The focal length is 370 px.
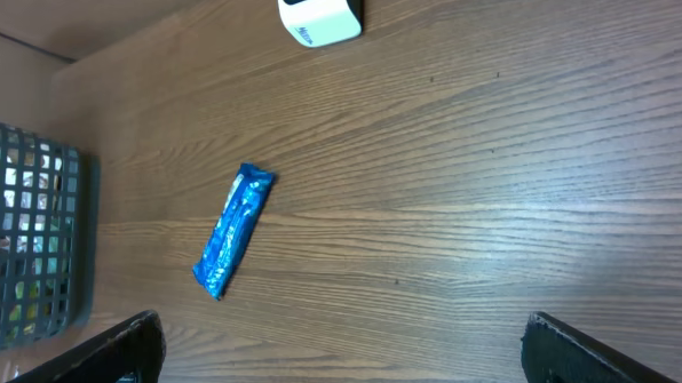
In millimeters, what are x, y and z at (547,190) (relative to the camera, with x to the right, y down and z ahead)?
(185, -1, 331)

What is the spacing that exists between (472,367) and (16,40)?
116.6cm

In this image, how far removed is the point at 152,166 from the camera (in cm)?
64.3

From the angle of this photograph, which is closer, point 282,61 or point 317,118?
point 317,118

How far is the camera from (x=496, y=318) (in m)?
0.339

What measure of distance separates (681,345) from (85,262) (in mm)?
839

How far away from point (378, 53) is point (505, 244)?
10.12 inches

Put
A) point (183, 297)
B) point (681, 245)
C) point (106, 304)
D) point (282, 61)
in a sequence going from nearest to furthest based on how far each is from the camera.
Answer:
point (681, 245) → point (282, 61) → point (183, 297) → point (106, 304)

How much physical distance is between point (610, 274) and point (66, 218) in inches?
31.42

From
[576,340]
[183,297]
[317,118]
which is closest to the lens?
[576,340]

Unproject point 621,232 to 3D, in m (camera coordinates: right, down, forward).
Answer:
(0.230, 0.034, 0.300)

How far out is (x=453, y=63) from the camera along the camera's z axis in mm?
390

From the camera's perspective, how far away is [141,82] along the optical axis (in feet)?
2.283

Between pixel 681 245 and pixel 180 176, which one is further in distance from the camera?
pixel 180 176

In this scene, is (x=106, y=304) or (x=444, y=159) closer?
(x=444, y=159)

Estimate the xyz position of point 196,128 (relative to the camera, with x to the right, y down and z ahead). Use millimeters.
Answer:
(-232, -101, 595)

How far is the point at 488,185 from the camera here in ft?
1.174

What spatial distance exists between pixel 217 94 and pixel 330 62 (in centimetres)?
20.6

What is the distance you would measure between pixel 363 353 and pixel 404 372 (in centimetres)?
4.9

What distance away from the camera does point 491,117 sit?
36.4 cm

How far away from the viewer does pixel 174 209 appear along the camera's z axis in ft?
1.958

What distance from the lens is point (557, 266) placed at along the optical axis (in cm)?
32.0

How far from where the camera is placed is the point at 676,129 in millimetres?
291
